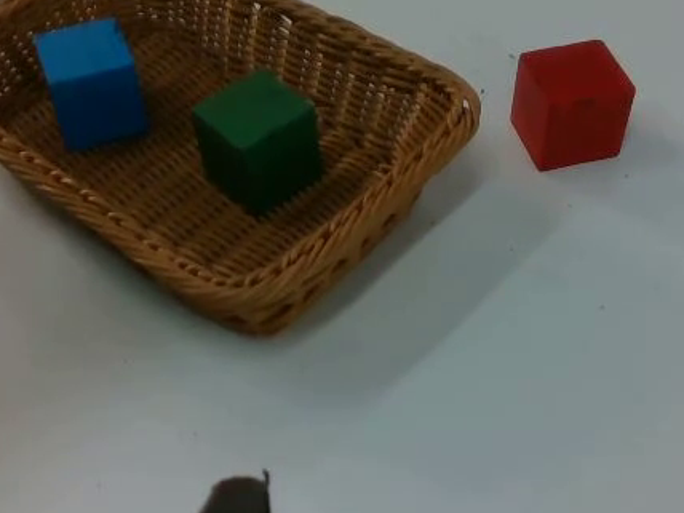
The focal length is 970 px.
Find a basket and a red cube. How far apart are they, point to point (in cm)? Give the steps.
Basket: at (283, 299), depth: about 46.0 cm
Red cube: at (572, 103), depth: about 52.4 cm
Offset across the image: about 18.5 cm
Depth offset = 52.4 - 46.0 = 6.4 cm
Straight-line distance = sqrt(offset across the image^2 + depth offset^2) = sqrt(18.5^2 + 6.4^2) = 19.6 cm
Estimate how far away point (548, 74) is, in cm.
53.8
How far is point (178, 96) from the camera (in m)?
0.607
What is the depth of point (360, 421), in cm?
45.4
